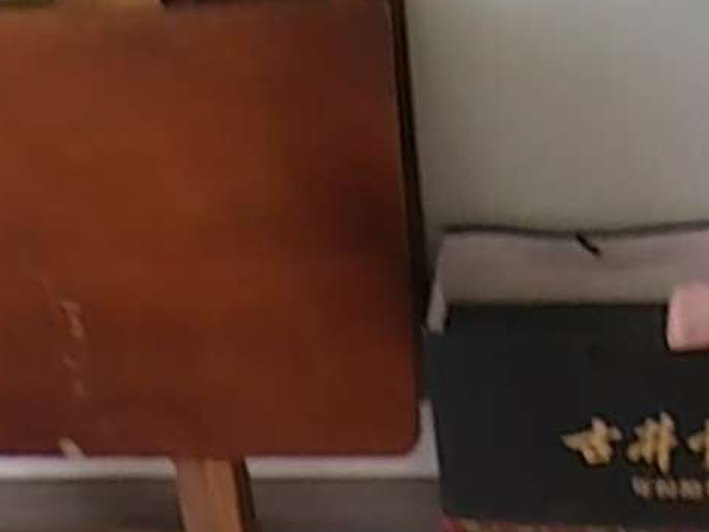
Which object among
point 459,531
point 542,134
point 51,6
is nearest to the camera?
point 51,6

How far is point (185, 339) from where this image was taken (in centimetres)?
94.0

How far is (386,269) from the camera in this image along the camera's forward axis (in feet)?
2.94

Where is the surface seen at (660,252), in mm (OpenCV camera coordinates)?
(235, -11, 914)

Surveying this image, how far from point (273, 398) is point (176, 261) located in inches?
5.18

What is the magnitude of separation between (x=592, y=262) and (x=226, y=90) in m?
0.31

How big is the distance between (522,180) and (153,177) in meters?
0.35

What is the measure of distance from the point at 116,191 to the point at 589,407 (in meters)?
0.37

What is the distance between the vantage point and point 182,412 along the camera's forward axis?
976mm

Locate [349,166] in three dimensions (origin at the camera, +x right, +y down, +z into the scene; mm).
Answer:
(-2, -70, 874)

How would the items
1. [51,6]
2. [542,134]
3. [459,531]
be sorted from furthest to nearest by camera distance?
1. [542,134]
2. [459,531]
3. [51,6]

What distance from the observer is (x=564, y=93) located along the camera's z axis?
105.3 centimetres

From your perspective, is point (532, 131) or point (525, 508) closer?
point (525, 508)

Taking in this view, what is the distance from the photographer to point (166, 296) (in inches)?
36.57

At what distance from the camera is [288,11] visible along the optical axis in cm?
85.5

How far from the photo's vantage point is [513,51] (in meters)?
1.06

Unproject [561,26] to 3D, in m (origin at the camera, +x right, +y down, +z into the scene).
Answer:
(0.178, -0.206, 1.040)

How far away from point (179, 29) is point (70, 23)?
75 mm

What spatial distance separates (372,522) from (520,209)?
1.124 ft

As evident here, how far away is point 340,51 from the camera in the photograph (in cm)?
85.0

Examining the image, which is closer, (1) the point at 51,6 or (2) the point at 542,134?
(1) the point at 51,6

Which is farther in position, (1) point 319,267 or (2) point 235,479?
(2) point 235,479

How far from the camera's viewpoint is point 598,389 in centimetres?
86.2
